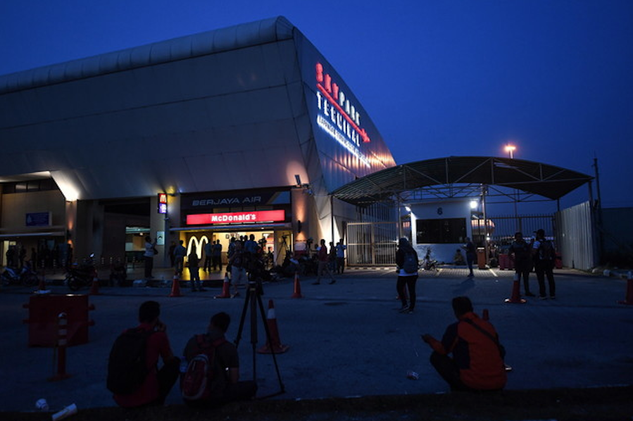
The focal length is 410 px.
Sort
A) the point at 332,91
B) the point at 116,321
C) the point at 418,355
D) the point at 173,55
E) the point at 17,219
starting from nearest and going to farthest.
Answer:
the point at 418,355, the point at 116,321, the point at 173,55, the point at 332,91, the point at 17,219

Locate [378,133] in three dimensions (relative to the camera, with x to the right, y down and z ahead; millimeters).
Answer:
(6345, -7874, 42344)

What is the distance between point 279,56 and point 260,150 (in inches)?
207

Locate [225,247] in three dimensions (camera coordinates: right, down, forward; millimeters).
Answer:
(-6138, 2464, 27641)

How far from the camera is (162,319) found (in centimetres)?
901

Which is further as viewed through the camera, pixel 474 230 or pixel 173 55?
pixel 474 230

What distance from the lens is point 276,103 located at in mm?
20672

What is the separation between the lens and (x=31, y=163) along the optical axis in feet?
90.4

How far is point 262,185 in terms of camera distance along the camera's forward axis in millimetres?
24234

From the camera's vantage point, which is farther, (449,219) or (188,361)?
(449,219)

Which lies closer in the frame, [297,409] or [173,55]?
[297,409]

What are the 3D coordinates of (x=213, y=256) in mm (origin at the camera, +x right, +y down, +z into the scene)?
(-5701, 2561, 22828)

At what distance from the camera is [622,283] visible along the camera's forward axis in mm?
13414

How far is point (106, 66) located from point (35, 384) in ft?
68.8

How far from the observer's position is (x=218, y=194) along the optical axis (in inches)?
1006

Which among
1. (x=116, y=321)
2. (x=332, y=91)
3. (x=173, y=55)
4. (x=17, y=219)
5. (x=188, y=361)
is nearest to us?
(x=188, y=361)

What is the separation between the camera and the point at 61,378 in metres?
5.13

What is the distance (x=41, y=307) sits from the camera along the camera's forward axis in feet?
23.4

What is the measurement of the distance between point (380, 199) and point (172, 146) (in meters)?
13.7

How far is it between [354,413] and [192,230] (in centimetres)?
2387

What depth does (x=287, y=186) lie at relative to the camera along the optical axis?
23875 mm

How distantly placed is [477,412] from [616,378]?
2.16 meters

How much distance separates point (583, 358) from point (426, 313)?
150 inches
